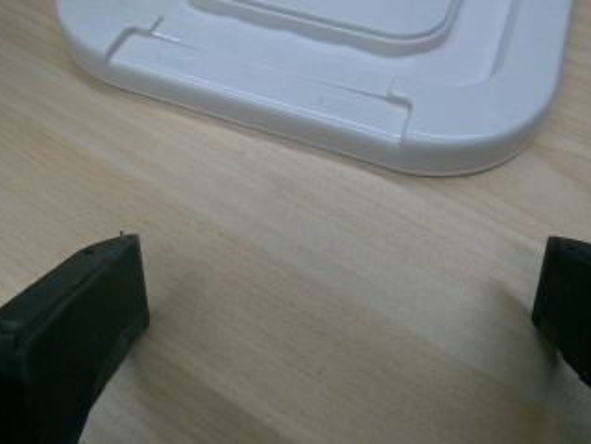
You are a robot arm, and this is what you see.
**Question:** So how far away from us is the spot at pixel (176, 419) in this picture? Measure in mm. Leave out the unit.
**Answer:** 87

**Question:** From the spot at pixel (270, 404), how far is the spot at pixel (344, 322)? Measure in mm. Leave out the unit.
**Answer:** 25

**Question:** Using depth, how far is the spot at pixel (486, 376) from the spot at pixel (403, 21)? Measure in mm. Leave out the unit.
**Answer:** 107

